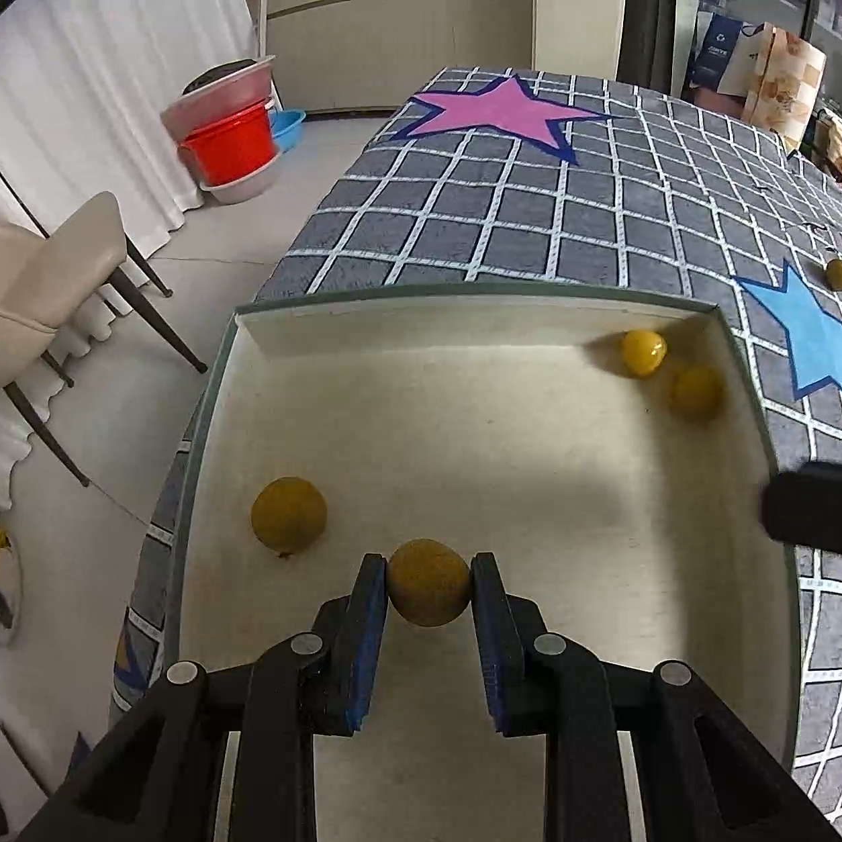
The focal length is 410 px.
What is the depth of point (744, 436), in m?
0.129
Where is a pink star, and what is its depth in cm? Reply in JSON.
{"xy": [505, 107], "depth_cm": 28.6}
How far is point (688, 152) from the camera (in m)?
0.252
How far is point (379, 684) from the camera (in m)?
0.125
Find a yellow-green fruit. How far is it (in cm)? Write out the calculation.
Position in the image: (426, 574)
Endpoints: (428, 539), (428, 626)
Size in pixels = 626 - 539 = 87 px
Actual size ~ 2.5 cm
Depth = focal length * actual size / size in pixels = 410 * 2.5 / 87 = 11.8 cm
